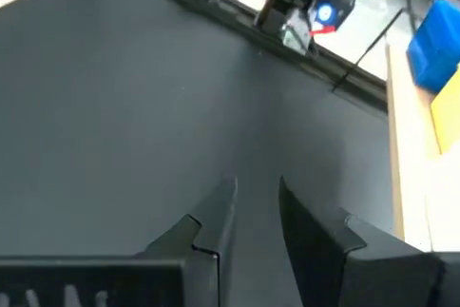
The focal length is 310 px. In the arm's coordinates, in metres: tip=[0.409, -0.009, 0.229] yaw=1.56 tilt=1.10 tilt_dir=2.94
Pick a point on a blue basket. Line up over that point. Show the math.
Blue basket: at (453, 36)
Spot straight below the gripper: below the picture
Gap right in the picture ≈ 0.252 m
Gap up in the picture ≈ 0.256 m
Picture right, in the arm's axes = (cos(yaw), sin(yaw)) = (cos(1.56), sin(1.56)) = (0.011, 1.000)
Picture up, in the arm's axes = (-sin(yaw), cos(yaw)) = (-1.000, 0.011)
Move = gap right * picture right + gap up * picture up = 0.252 * (0.011, 1.000) + 0.256 * (-1.000, 0.011) = (-0.253, 0.255) m
Goal = tip + move = (0.409, -0.009) + (-0.253, 0.255) = (0.156, 0.246) m
Length of the move = sqrt((-0.253)^2 + 0.255^2) = 0.359 m
Lined up before moving (within 0.02 m)? 0.359 >= 0.02, so no
